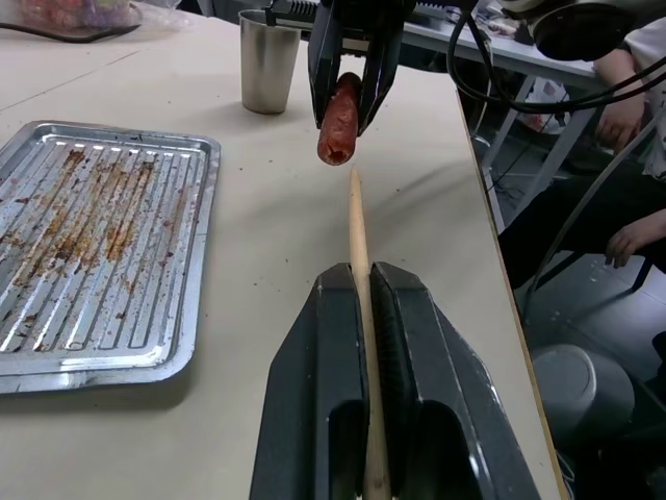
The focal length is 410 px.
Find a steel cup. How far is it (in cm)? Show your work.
Pixel: (266, 60)
Endpoints: (240, 61), (295, 61)
Apparent size = 295 - 240 = 55 px
True size ≈ 5.3 cm
Depth = focal length * true size / apparent size = 410 * 5.3 / 55 = 39.5 cm
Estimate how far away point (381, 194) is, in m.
0.337
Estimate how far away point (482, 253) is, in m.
0.299
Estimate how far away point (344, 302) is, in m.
0.076
